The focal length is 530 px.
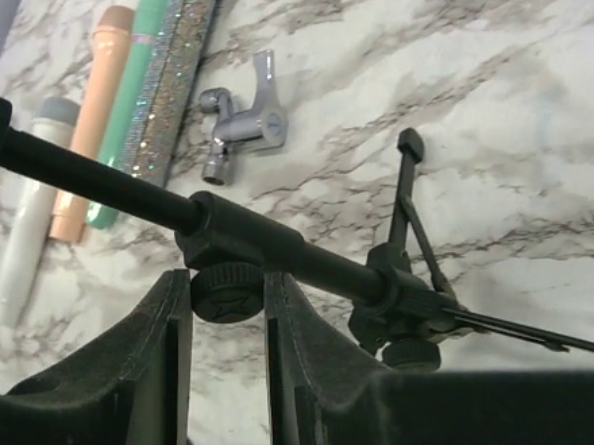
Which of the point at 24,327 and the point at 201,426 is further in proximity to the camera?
the point at 24,327

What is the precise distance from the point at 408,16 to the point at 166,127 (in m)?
0.201

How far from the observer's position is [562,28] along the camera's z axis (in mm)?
286

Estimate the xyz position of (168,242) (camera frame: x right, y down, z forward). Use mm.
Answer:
(-102, 15, 412)

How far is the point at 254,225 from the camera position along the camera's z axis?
0.159 metres

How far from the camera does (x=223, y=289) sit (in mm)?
140

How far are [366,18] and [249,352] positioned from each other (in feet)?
0.780

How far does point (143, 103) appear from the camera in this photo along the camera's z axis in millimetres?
422

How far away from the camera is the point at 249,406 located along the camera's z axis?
32.3 centimetres

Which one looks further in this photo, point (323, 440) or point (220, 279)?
point (220, 279)

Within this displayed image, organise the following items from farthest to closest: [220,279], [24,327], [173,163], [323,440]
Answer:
[24,327]
[173,163]
[220,279]
[323,440]

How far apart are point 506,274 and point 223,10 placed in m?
0.339

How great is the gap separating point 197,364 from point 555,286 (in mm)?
224

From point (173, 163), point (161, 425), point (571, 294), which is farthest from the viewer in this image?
point (173, 163)

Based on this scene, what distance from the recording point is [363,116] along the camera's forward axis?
0.341 metres

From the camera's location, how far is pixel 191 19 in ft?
1.429

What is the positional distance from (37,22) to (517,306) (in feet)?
2.426

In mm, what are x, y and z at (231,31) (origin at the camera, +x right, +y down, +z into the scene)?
(-57, -164, 448)

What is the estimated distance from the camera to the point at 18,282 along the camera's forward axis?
1.619ft

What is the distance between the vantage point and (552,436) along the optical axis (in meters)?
0.033

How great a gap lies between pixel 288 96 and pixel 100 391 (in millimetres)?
339

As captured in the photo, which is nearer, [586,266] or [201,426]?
[586,266]

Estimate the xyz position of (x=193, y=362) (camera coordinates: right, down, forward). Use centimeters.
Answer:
(-7.1, 9.5, 35.9)
